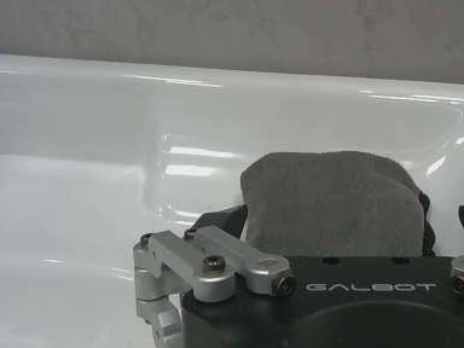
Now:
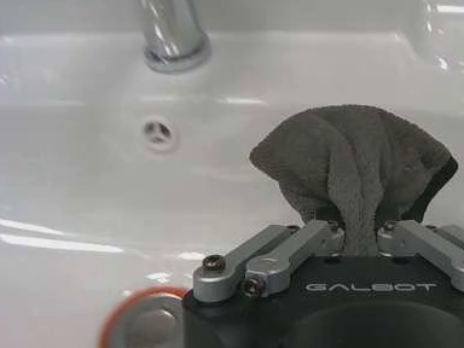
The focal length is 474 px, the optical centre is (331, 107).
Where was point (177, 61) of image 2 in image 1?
out of view
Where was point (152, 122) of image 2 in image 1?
out of view
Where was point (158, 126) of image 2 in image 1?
out of view
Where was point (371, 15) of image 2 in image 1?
[107, 144]
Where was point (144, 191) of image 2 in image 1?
out of view
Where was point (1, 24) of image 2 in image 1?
out of view
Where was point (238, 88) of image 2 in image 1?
out of view
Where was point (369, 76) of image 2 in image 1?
[71, 221]
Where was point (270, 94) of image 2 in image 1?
out of view
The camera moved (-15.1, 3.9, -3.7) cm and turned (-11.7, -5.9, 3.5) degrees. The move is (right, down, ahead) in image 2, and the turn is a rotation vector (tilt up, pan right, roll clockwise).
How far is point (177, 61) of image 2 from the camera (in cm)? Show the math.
In image 1: out of view, so can't triangulate
Depth ≈ 34.9 cm
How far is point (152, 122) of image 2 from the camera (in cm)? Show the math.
In image 1: out of view, so can't triangulate
Depth ≈ 32.8 cm
